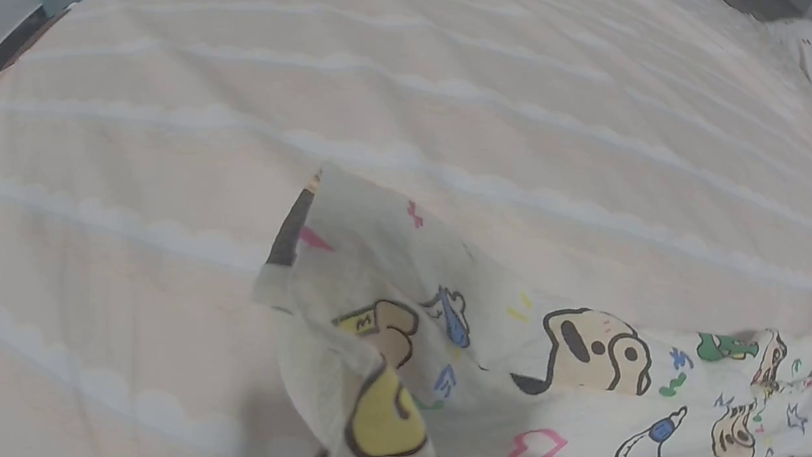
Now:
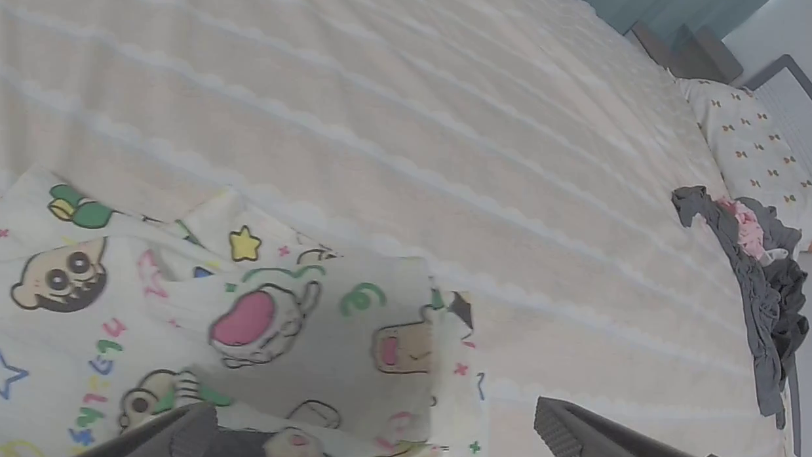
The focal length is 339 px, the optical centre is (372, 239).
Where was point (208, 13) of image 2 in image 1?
[462, 32]
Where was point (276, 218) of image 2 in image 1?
[680, 257]
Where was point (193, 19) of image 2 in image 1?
[454, 40]
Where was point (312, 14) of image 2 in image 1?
[548, 26]
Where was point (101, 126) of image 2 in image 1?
[463, 181]
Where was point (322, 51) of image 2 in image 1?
[590, 66]
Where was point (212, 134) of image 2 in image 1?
[585, 175]
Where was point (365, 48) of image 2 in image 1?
[612, 58]
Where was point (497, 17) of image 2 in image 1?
[648, 4]
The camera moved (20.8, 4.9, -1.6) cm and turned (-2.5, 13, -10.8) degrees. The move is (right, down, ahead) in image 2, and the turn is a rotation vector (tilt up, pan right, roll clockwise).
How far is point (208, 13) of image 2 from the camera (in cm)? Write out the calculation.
Same point in image 1: (462, 32)
Lens distortion: too large to triangulate
Depth ≈ 27.2 cm
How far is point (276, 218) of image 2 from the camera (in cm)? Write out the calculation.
Same point in image 1: (680, 257)
Lens distortion: too large to triangulate
Depth ≈ 22.0 cm
